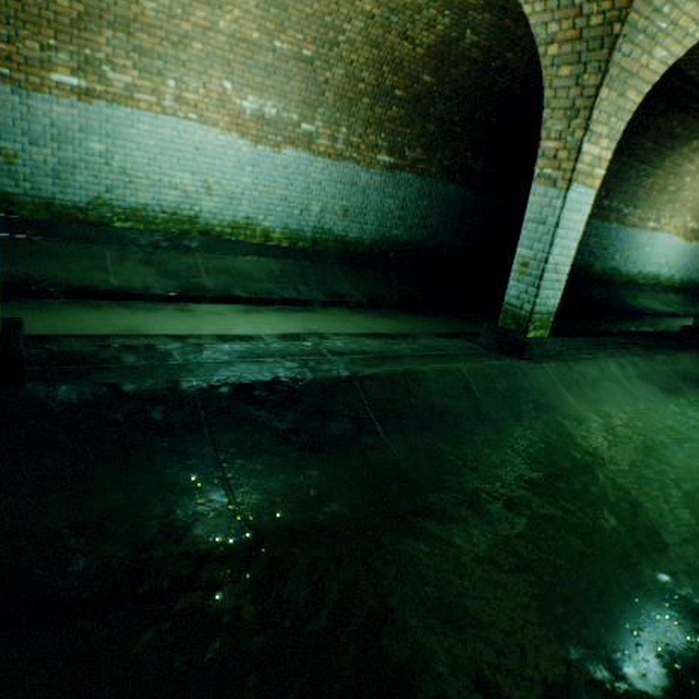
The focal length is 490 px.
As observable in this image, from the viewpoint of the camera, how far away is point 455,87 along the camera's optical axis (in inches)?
351

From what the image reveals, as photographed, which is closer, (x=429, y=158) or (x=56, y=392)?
(x=56, y=392)

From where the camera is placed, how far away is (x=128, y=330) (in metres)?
5.54

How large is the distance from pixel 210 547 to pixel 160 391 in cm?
119

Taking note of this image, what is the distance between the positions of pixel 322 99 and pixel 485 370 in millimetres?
5802

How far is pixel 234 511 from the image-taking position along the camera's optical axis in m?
2.71

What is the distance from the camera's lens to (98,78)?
6.79 m

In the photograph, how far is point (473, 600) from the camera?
2.51 metres

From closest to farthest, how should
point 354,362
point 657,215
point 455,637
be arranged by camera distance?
point 455,637, point 354,362, point 657,215

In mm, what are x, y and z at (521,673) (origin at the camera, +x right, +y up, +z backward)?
(792, -1487, -2131)

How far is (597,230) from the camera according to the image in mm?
13191

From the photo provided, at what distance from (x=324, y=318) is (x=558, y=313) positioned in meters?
6.62

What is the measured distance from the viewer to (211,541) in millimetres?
2487

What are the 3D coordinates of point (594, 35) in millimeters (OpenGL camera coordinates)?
(2204, 2800, -4265)

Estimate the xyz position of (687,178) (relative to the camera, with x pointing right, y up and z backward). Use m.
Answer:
(9.97, 5.02, -13.72)

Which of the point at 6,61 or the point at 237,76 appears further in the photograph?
the point at 237,76

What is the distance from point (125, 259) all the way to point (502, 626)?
691 cm

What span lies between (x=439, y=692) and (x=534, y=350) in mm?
3965

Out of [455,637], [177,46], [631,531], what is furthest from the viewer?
[177,46]

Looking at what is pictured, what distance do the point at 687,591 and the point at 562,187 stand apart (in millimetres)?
3720

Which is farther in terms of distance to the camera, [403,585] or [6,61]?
[6,61]

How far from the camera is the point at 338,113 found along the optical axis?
8.44 metres

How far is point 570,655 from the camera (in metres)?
2.25
